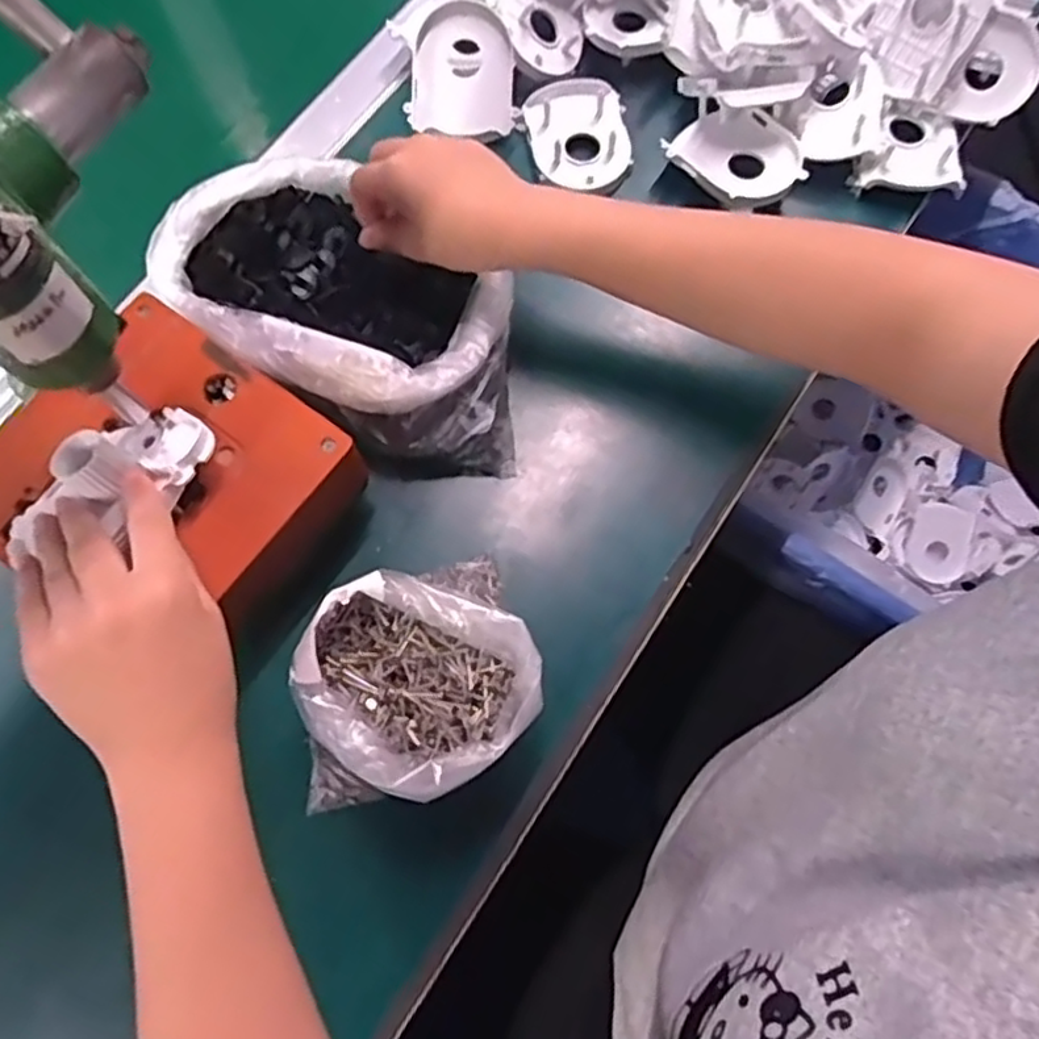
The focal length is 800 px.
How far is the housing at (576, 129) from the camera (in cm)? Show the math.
Edge pixels: (576, 77), (576, 191)
Real size: about 7.5 cm
Apparent size = 191 - 77 = 114 px
Distance from the camera = focal length * real size / apparent size = 800 * 7.5 / 114 = 52.6 cm
